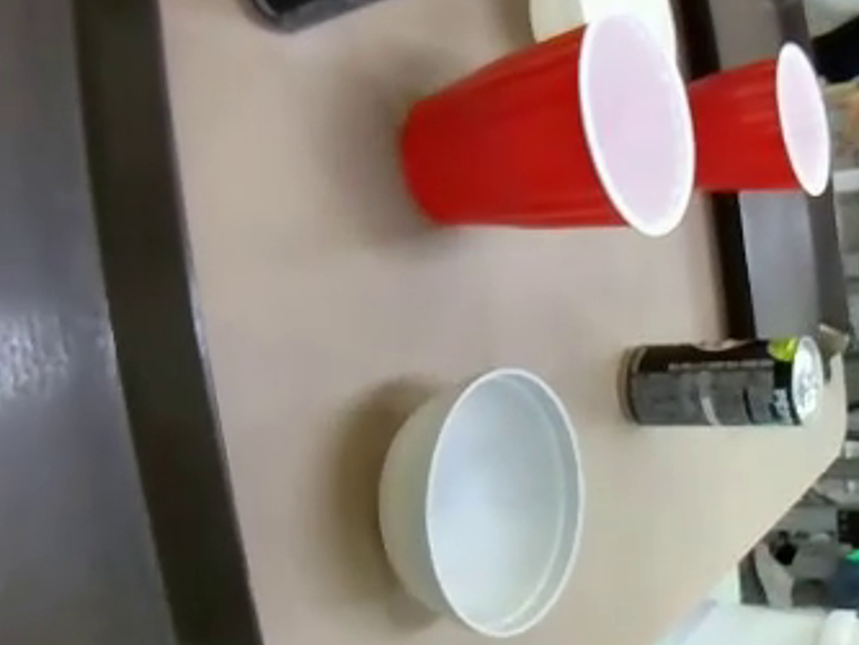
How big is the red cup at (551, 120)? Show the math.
Actual size ~ 12.6 cm
Opposite edges: (412, 113), (690, 127)
Apparent size = sqrt((690 - 412)**2 + (127 - 113)**2) = 278 px
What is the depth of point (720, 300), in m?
0.728
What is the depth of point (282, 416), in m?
0.361
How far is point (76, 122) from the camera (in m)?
0.282
